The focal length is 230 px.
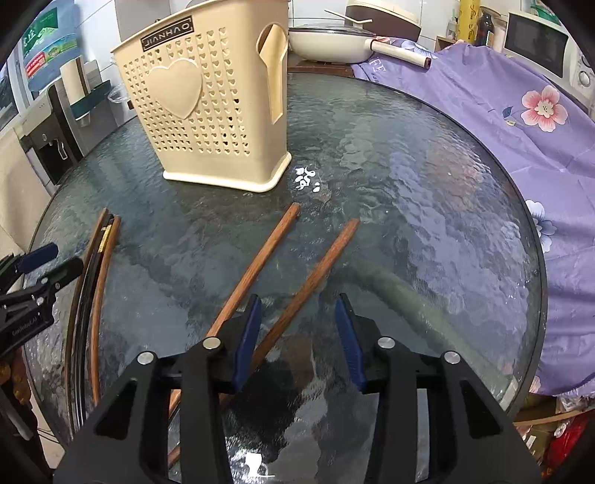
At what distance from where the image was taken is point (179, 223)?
17.6cm

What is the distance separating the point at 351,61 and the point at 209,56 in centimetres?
64.7

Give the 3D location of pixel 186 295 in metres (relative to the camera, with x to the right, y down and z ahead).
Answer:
(-0.074, 0.037, 0.138)

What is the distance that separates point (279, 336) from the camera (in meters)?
0.120

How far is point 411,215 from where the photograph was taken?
0.174m

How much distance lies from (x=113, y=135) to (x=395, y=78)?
74.3 cm

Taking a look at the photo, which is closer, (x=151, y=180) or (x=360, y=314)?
(x=360, y=314)

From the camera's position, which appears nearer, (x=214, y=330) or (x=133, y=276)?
(x=214, y=330)

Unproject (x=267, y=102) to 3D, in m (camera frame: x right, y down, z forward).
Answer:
(-0.020, -0.095, 0.138)

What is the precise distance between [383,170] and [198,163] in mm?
177

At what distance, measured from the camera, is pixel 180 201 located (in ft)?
0.631

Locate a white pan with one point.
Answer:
[327,41]

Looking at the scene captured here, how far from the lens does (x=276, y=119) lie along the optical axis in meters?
0.160

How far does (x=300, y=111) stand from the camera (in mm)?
301

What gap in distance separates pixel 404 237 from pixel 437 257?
31 millimetres

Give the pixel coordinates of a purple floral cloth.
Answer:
(521, 123)

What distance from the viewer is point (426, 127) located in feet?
0.926

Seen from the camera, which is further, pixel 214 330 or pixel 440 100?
pixel 440 100

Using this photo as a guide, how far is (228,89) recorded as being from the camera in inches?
4.70
